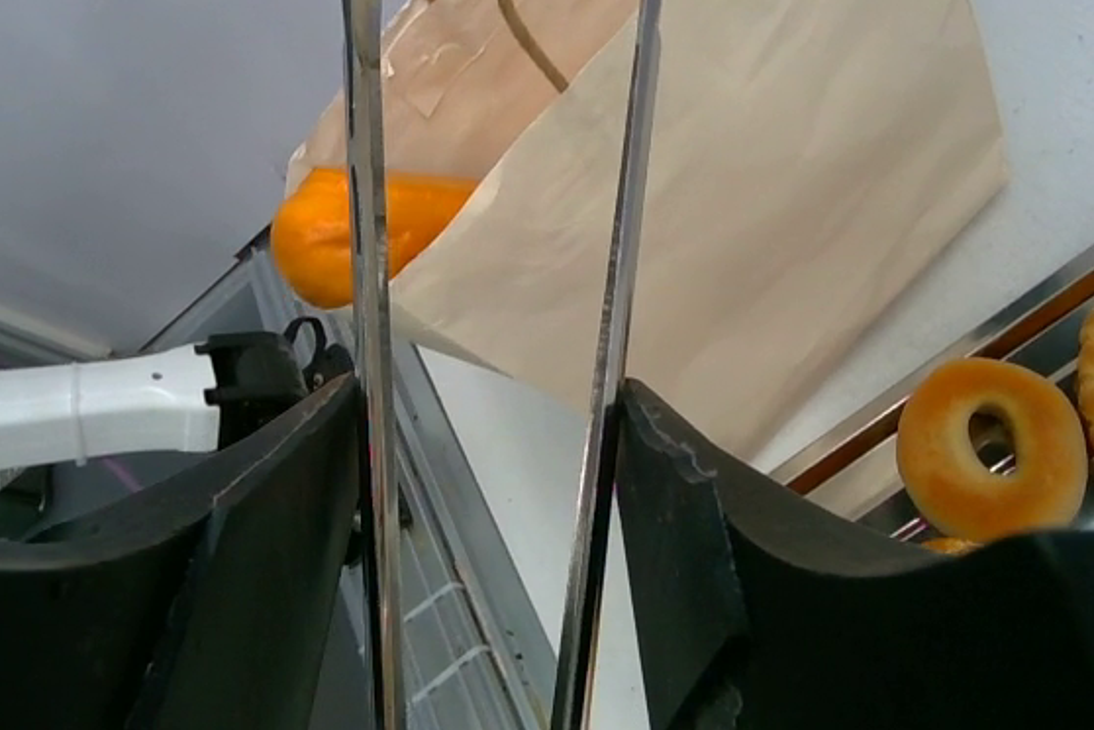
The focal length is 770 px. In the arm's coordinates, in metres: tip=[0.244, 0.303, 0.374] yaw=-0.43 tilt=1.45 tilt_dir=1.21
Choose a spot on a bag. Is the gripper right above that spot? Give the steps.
Bag: pixel (757, 179)
Spot straight below the gripper: (838, 635)
Error right in the picture ≈ 0.034 m (measured parallel to the ground, though from here the point appears left of the landing spot)
Error up in the picture ≈ 0.154 m
Picture right, in the arm's axes = (cos(yaw), sin(yaw)) = (cos(-0.43), sin(-0.43)) = (0.909, -0.417)
Picture up, in the arm's axes = (-sin(yaw), cos(yaw)) = (0.417, 0.909)
Move = error right × picture right + error up × picture up = 0.034 × (0.909, -0.417) + 0.154 × (0.417, 0.909) = (0.095, 0.126) m
New position = tip + move = (0.244, 0.303) + (0.095, 0.126) = (0.339, 0.429) m
Length of the move = √(0.095² + 0.126²) = 0.158 m
Lined up (within 0.02 m)? 0.158 ≥ 0.02, so no
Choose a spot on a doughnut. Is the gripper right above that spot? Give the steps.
Doughnut: pixel (989, 444)
Spot straight below the gripper: (838, 635)
Error right in the picture ≈ 0.095 m
Error up in the picture ≈ 0.080 m
Picture right, in the arm's axes = (cos(yaw), sin(yaw)) = (cos(-0.43), sin(-0.43)) = (0.909, -0.417)
Picture up, in the arm's axes = (-sin(yaw), cos(yaw)) = (0.417, 0.909)
Move = error right × picture right + error up × picture up = 0.095 × (0.909, -0.417) + 0.080 × (0.417, 0.909) = (0.120, 0.033) m
New position = tip + move = (0.244, 0.303) + (0.120, 0.033) = (0.364, 0.336) m
Length of the move = √(0.120² + 0.033²) = 0.124 m
Lined up (within 0.02 m)? 0.124 ≥ 0.02, so no
